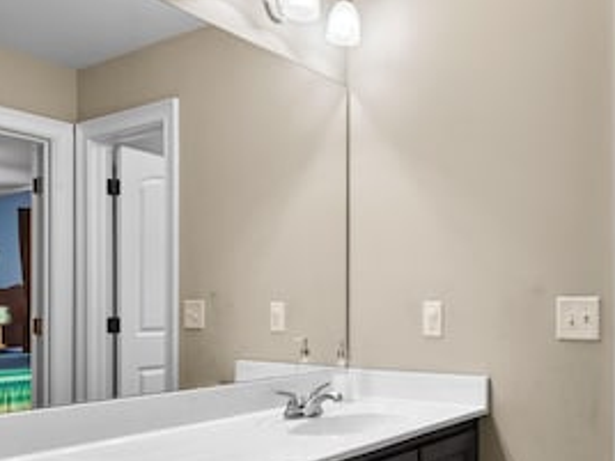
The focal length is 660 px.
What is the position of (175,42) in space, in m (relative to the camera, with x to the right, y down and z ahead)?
(-0.35, -0.51, 1.99)

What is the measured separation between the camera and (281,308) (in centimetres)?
225

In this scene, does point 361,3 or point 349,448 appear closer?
point 349,448

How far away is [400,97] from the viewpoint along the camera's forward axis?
2.36m

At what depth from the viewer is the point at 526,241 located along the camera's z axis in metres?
1.99

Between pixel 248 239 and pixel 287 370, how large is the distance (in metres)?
0.46

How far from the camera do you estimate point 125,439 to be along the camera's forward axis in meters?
1.73

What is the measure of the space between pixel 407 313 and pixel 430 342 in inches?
5.4

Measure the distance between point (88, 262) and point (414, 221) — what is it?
106cm

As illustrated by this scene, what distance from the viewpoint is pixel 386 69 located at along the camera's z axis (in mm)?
2414

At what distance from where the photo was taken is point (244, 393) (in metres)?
2.09

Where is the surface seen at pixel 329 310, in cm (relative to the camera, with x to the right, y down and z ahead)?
(9, 30, 238)

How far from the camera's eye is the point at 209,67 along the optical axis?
210 cm

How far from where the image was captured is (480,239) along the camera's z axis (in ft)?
6.88

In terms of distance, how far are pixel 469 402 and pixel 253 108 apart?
119 centimetres

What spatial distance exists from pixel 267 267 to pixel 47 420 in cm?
86

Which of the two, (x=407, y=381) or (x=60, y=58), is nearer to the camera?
(x=60, y=58)

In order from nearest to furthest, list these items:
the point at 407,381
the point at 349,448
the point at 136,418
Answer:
the point at 349,448 → the point at 136,418 → the point at 407,381

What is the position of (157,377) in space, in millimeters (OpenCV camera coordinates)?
(-405, 414, 1873)

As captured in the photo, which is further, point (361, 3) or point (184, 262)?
point (361, 3)

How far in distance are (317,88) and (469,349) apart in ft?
3.52

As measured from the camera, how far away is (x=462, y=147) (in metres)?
2.17

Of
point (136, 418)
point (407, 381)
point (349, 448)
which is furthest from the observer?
point (407, 381)
